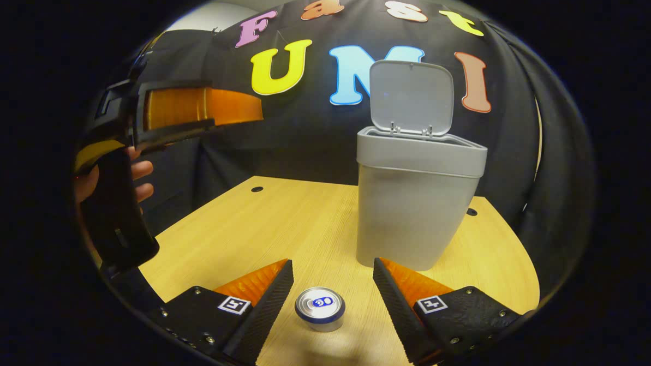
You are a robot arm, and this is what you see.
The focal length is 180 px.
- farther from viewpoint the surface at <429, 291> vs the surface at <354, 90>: surface at <354, 90>
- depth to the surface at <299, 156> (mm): 710
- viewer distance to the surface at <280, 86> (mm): 585
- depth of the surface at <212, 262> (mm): 301
